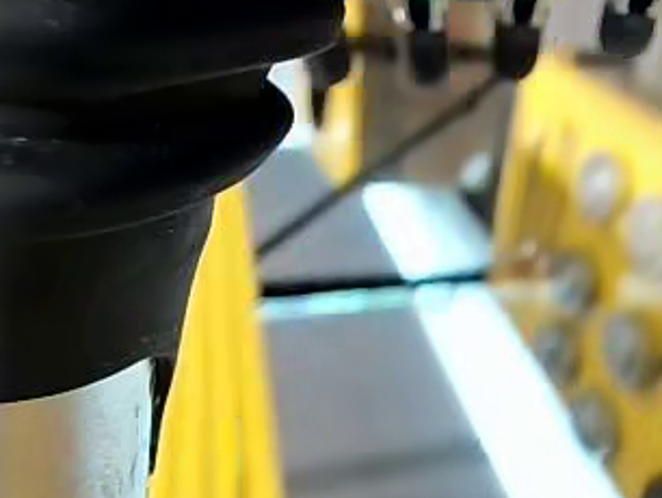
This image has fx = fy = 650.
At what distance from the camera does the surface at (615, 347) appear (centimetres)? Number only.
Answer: 76.0
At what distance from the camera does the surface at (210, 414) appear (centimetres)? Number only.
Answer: 33.8
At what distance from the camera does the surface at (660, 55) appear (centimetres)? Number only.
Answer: 88.9
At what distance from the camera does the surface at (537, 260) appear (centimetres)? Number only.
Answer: 93.4
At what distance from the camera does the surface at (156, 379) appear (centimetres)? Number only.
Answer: 8.0
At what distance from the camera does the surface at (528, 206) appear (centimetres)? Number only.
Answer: 94.1
